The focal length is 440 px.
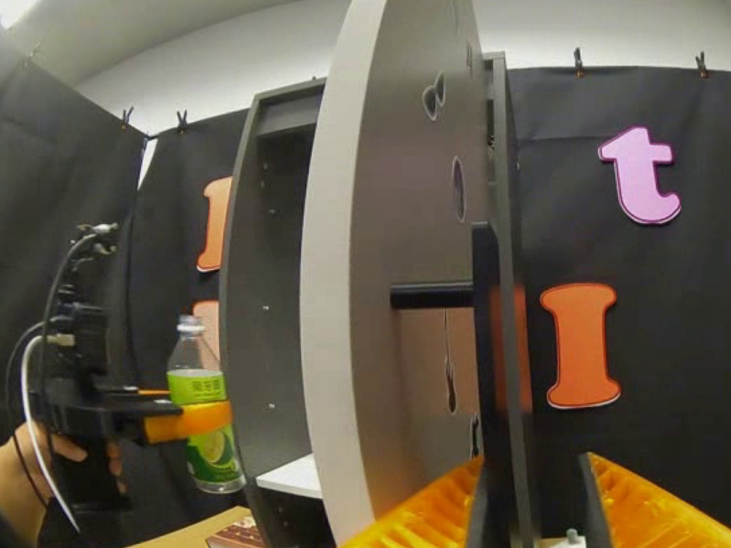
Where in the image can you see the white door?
(383, 238)

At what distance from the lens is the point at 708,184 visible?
74.9 centimetres

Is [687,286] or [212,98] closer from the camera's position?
[687,286]

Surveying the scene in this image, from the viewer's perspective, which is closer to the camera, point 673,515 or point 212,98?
point 673,515

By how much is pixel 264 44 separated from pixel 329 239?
238.2cm

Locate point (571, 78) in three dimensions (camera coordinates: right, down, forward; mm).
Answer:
(530, -634, 992)

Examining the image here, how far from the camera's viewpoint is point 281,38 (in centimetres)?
195.8

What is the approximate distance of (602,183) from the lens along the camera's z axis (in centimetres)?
87.7

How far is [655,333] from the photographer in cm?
73.8

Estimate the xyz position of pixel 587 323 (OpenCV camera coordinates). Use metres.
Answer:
(0.459, 0.122, 0.809)

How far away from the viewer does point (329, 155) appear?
0.410 feet

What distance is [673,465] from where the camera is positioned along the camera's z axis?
64.4 centimetres

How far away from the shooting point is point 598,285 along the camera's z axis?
822mm

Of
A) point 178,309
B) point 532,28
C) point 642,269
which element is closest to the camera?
point 642,269

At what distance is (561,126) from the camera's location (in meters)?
0.963

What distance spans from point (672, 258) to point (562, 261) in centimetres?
25.4

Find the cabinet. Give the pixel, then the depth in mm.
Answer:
(262, 280), 650 mm

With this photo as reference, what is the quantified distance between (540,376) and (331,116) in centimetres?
84.6

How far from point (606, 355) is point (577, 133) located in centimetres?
63.4
